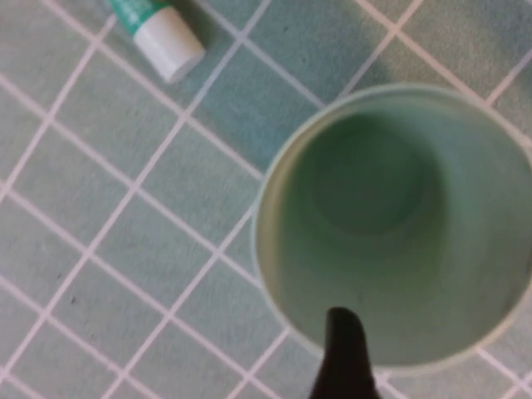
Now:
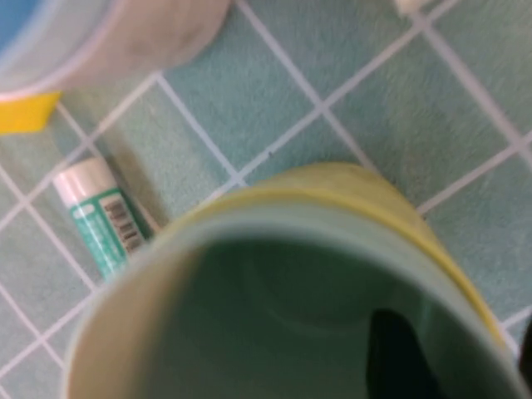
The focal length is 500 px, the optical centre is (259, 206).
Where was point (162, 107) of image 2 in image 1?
out of view
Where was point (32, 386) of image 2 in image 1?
[43, 188]
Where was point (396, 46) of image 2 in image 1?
out of view
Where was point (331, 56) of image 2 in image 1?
out of view
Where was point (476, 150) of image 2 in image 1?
out of view
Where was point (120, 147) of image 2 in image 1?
out of view
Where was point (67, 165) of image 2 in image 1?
out of view
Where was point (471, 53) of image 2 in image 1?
out of view
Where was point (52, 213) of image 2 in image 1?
out of view
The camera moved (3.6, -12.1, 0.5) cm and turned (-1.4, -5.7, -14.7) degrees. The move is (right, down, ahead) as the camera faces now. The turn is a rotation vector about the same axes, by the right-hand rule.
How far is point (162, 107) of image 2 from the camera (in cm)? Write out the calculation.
In image 1: out of view, so can't triangulate
Depth ≈ 19.4 cm
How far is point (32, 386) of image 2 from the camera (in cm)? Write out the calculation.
In image 1: (43, 188)
Lens distortion: small
Without the rotation = (43, 188) rotated by (1.4, 5.7, 14.7) degrees = (111, 131)
Shift in y = 131 - 386 = -255 px
Pixels from centre = 131 - 206 = -75 px
Depth = (focal length · move down - pixels from centre · move ahead) / shift = (500 · (-12.1) - (-75) · 0.5) / (-255) = (-6050 - (-37.5)) / (-255) = -6012.5 / (-255) = 23.6 cm
